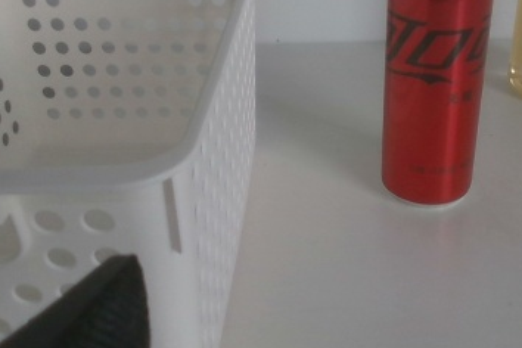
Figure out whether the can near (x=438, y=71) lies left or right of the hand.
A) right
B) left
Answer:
A
